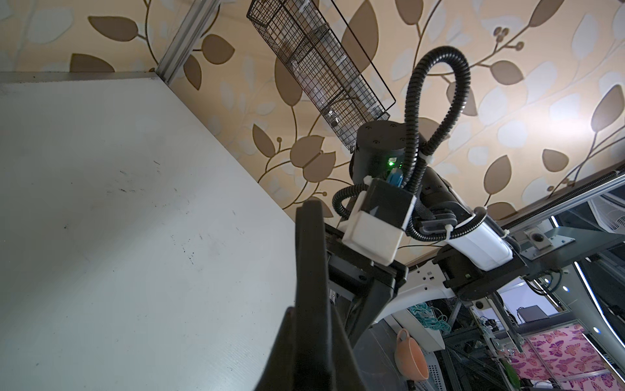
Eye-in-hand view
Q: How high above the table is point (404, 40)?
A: 21.4 inches
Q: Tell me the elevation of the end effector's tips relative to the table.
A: 13.3 inches
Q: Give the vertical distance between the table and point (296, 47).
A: 13.3 inches
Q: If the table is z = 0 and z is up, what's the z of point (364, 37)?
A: 18.8 inches
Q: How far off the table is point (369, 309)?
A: 12.4 inches
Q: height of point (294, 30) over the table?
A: 14.0 inches
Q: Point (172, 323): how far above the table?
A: 0.0 inches
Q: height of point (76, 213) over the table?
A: 0.0 inches
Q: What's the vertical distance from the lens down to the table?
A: 16.0 inches
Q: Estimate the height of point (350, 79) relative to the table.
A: 15.6 inches
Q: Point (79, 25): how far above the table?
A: 3.3 inches
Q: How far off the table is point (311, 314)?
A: 14.2 inches
